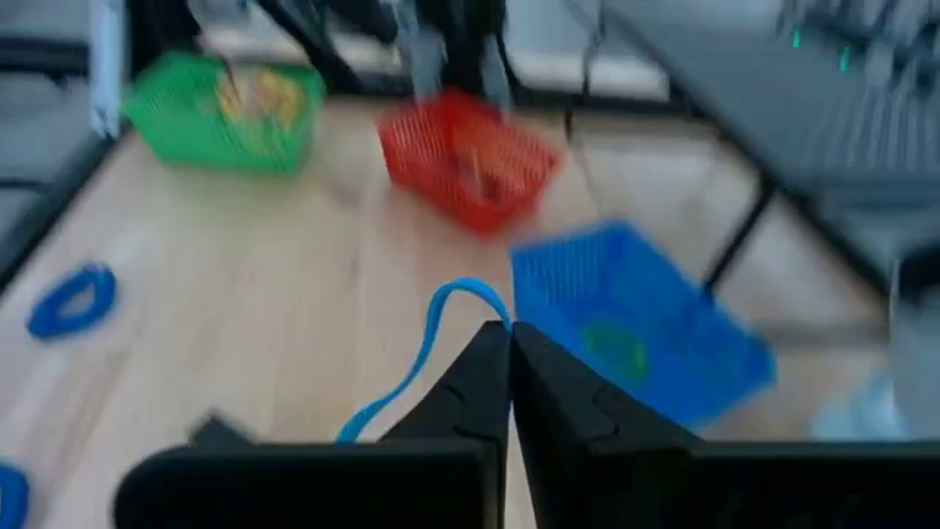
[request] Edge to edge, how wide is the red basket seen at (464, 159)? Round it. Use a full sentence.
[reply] The width of the red basket seen at (464, 159) is 6 in.
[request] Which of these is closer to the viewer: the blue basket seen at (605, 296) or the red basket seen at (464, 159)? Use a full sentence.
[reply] Measured from the camera, the closer of the blue basket seen at (605, 296) and the red basket seen at (464, 159) is the blue basket.
